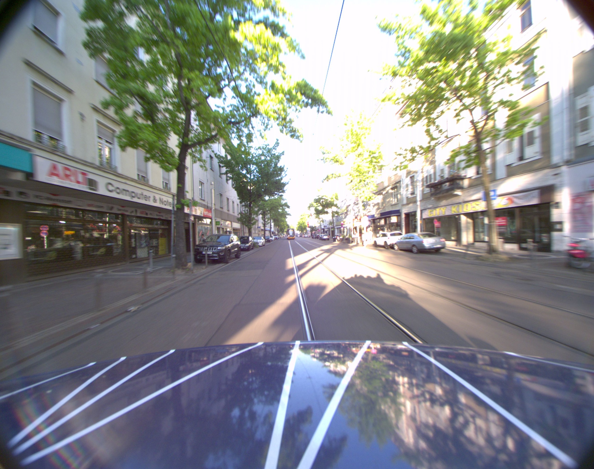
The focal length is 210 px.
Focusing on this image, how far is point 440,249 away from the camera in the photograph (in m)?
13.7

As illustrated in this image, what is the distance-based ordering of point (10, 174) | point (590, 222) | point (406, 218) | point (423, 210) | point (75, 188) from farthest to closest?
1. point (406, 218)
2. point (423, 210)
3. point (590, 222)
4. point (75, 188)
5. point (10, 174)

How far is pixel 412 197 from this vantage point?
2335cm

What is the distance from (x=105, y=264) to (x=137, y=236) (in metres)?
3.55

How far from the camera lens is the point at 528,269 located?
832 cm

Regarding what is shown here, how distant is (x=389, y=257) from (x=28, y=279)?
16.4 metres

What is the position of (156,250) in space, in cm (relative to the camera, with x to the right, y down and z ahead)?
(-1014, 95, 1493)

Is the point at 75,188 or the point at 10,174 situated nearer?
the point at 10,174

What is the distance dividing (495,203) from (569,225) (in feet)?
11.1

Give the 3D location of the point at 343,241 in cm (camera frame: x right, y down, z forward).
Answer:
(735, 76, 3378)

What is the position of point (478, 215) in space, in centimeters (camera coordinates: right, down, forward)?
(1426, -171, 1648)

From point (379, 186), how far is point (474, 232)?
1650 centimetres

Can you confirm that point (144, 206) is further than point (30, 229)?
Yes

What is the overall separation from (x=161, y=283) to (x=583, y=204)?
1882cm

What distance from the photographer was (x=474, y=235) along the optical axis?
16.6m

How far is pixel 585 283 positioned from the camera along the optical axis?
6.37 m

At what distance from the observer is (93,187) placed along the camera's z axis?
784 cm

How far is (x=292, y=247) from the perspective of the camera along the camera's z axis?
26.0m

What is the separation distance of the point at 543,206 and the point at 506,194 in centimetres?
214

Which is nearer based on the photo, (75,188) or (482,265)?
(75,188)

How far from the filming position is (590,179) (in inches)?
377

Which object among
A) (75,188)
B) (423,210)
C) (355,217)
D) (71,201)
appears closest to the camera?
(75,188)

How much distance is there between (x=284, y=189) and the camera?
26.2 meters
